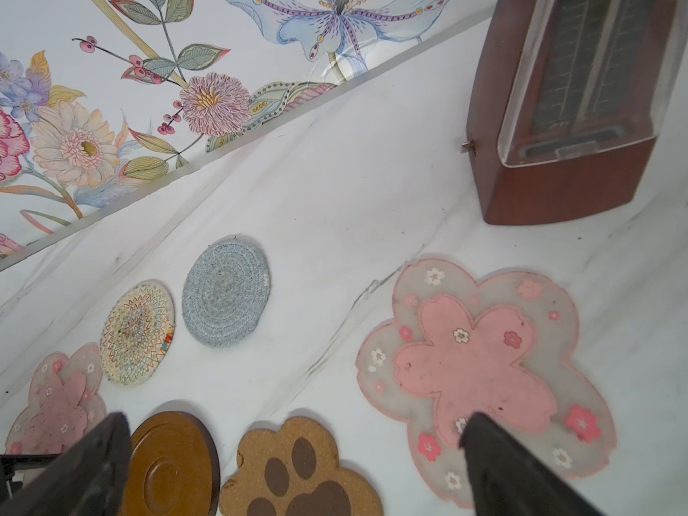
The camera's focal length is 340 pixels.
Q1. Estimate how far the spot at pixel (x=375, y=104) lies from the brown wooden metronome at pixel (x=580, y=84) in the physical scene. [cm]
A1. 20.4 cm

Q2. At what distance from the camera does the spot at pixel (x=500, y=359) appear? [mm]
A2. 257 mm

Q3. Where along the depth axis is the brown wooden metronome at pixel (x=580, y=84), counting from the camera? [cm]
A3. 19.6 cm

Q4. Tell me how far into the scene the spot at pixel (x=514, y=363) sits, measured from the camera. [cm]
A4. 25.4 cm

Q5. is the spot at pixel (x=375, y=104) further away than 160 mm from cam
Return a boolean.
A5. true

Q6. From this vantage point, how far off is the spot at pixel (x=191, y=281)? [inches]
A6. 13.7 in

